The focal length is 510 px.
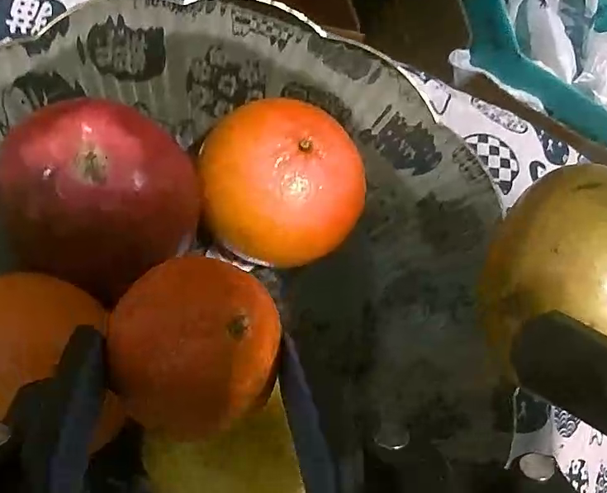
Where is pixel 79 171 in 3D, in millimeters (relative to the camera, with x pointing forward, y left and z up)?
(138, 66, 22)

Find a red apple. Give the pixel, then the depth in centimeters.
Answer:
(95, 188), 14.0 centimeters

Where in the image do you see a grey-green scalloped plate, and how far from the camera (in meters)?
(111, 23), 0.206 meters

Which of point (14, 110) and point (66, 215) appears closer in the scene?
point (66, 215)

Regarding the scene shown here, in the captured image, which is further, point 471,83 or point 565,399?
point 471,83

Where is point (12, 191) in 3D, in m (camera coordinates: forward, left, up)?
(0.134, 0.087, 0.016)

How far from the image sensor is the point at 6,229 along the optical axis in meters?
0.14

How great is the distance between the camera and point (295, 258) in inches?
7.40

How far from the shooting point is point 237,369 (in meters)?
0.11

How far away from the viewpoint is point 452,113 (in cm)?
28.3

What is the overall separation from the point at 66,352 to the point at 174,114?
0.15 meters

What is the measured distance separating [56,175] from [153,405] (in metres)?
0.08

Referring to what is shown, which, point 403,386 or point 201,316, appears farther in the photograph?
point 403,386

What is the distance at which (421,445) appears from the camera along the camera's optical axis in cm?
8.3

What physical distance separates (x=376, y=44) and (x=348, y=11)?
0.216 ft

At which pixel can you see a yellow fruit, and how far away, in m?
(235, 485), 0.133 m

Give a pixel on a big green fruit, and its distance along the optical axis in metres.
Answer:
(582, 263), 0.108 metres

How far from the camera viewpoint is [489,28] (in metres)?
0.43

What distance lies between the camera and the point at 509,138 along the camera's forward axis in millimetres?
288

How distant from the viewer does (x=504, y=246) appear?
0.404ft

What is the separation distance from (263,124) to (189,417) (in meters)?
0.11
